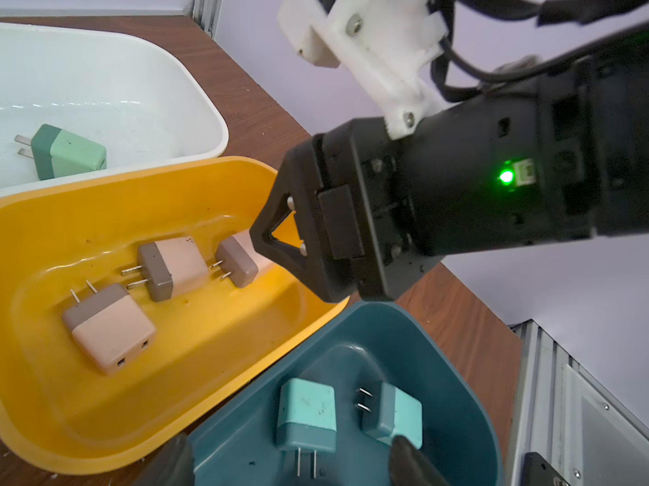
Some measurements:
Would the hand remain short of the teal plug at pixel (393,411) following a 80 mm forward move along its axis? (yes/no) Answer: yes
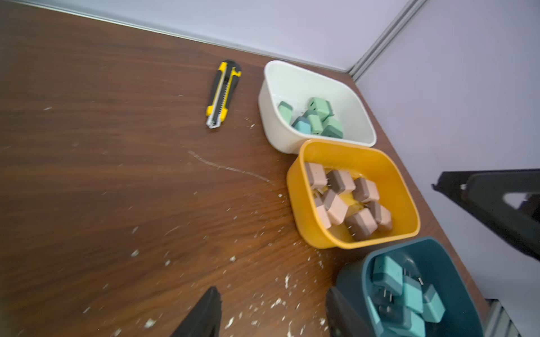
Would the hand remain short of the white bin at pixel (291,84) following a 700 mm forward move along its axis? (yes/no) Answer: no
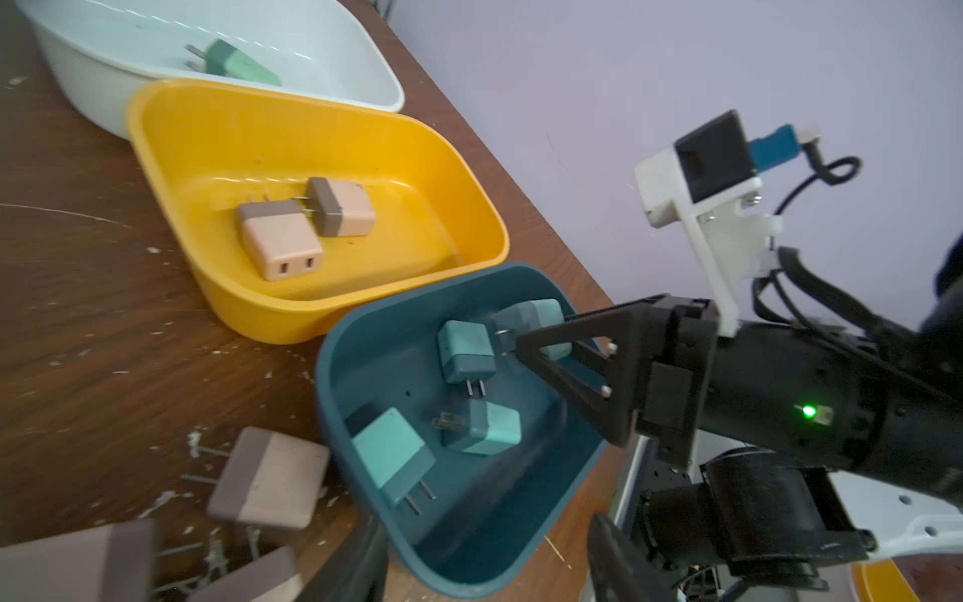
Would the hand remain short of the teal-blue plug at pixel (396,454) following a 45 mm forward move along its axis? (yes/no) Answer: yes
